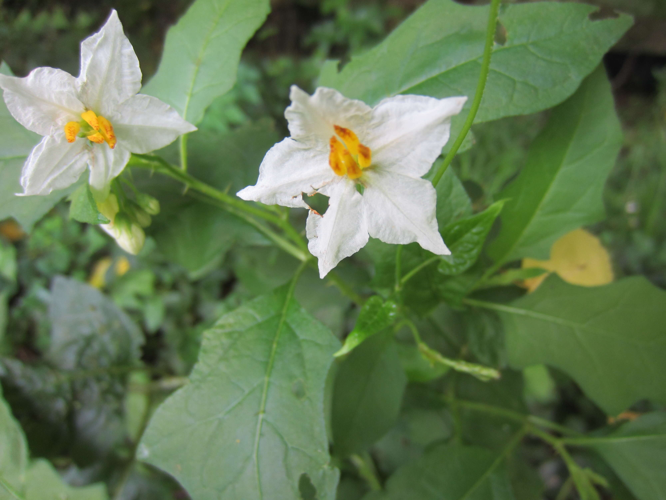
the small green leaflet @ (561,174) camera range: 4 inches
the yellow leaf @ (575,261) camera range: 4 inches
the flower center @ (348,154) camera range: 2 inches
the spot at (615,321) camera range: 3 inches
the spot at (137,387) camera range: 6 inches
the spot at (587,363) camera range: 3 inches
